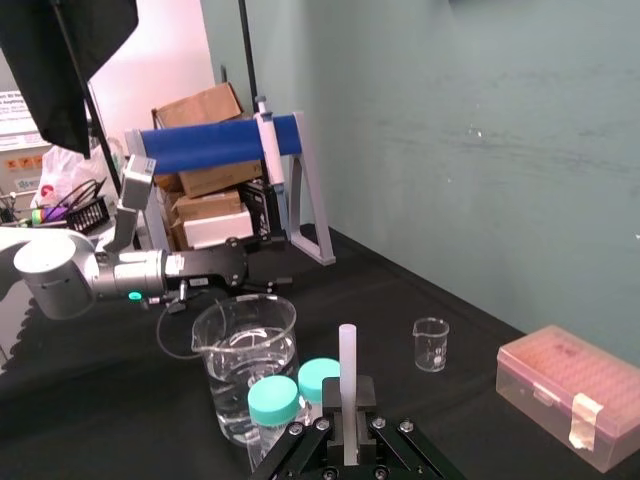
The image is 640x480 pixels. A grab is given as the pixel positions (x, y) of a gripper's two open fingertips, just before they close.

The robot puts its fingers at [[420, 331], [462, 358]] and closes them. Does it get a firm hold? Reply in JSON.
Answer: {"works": true}

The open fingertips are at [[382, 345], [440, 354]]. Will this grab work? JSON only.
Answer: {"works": false, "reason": "finger_hits_object"}

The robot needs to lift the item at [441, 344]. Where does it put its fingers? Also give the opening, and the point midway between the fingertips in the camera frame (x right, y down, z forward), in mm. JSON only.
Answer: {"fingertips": [[404, 346], [457, 351]], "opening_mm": 60, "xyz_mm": [124, 120, 459]}

